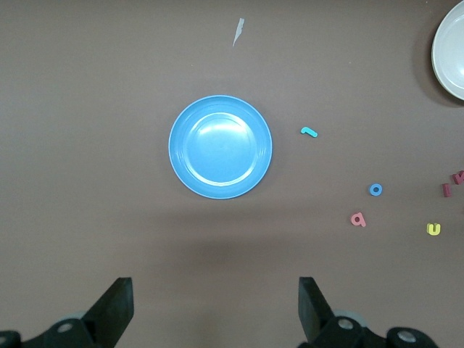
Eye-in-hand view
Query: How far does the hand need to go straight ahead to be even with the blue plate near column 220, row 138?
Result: I'd say 0.397 m.
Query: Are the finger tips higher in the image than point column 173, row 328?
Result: Yes.
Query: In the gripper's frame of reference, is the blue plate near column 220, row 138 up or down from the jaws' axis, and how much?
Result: The gripper should go 0.104 m up.
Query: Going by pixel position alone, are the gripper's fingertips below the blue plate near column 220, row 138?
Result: Yes.
